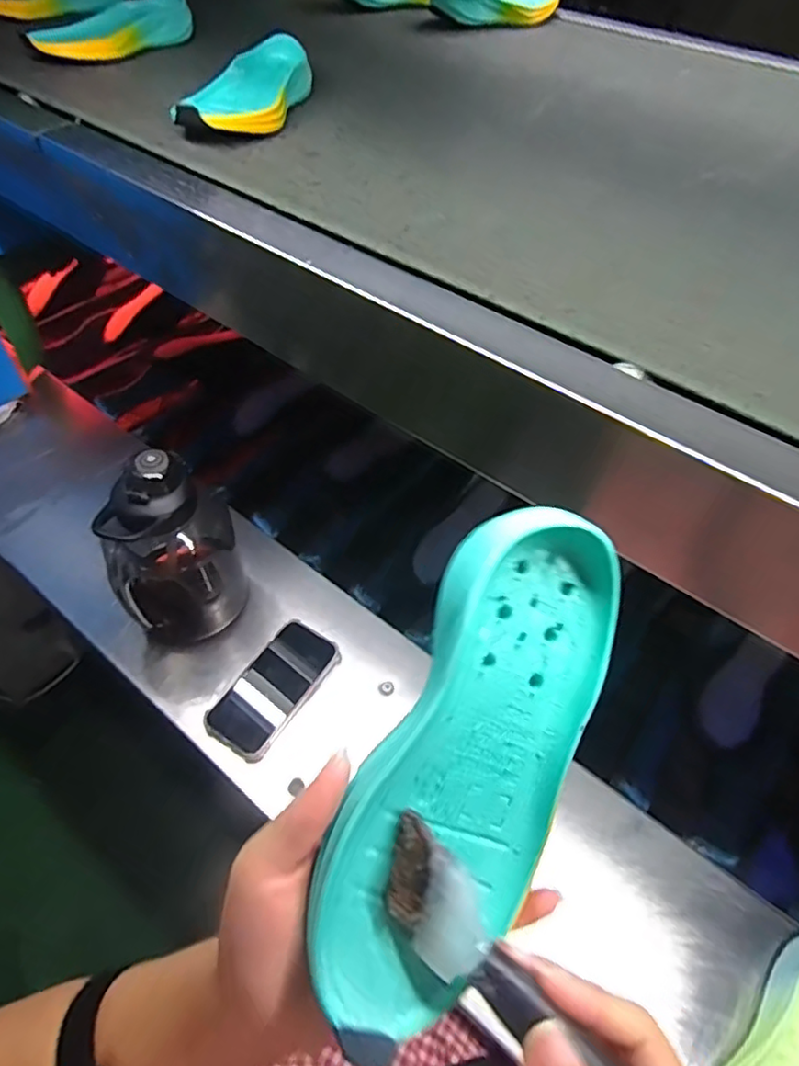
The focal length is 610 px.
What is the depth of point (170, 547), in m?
0.595
